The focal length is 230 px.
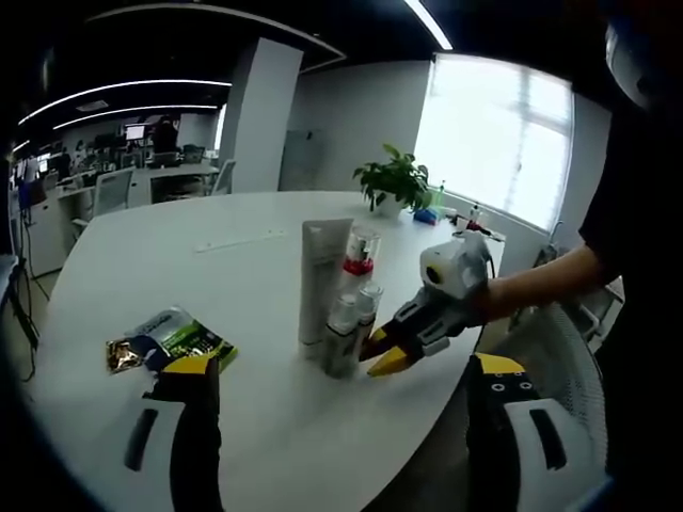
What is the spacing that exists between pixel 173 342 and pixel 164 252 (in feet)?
1.039

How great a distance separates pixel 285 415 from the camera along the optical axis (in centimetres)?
19.6

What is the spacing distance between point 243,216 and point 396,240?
56.7 centimetres

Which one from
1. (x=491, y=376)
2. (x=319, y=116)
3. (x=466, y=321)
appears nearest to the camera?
(x=491, y=376)

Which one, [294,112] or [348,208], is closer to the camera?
[348,208]

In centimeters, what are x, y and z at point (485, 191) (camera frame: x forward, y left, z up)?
(197.6, -146.6, 67.0)

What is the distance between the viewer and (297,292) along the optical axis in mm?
412

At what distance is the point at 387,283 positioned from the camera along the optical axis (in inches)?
20.03

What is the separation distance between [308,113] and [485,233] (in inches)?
134.32

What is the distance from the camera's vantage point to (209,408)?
0.062 meters

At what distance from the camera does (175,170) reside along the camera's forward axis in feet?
6.210

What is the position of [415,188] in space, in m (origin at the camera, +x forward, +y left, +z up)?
(0.972, -0.322, 0.308)

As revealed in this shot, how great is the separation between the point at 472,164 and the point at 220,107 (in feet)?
19.508

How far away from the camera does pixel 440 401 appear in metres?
0.234

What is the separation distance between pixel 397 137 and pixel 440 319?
9.035ft

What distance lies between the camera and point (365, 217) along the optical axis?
1.039 m

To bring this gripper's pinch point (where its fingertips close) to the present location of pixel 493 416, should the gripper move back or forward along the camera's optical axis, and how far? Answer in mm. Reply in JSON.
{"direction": "back", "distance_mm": 78}

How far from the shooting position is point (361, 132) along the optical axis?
276.8 centimetres

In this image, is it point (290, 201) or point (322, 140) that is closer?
point (290, 201)

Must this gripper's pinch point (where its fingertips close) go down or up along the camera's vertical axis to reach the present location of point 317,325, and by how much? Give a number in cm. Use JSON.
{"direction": "down", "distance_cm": 3.3}

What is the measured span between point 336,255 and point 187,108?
20.805 feet

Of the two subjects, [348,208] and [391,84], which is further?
[391,84]

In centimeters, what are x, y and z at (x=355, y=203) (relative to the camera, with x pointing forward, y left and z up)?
(131.2, -6.1, 30.8)

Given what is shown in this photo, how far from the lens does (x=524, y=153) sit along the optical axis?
157.3cm

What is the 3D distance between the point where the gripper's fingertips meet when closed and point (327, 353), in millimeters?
141

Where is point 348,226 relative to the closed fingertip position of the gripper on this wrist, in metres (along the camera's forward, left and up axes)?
(0.108, -0.005, 0.080)

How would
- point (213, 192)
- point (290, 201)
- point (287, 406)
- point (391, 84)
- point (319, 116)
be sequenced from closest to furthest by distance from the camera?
point (287, 406) < point (290, 201) < point (213, 192) < point (391, 84) < point (319, 116)
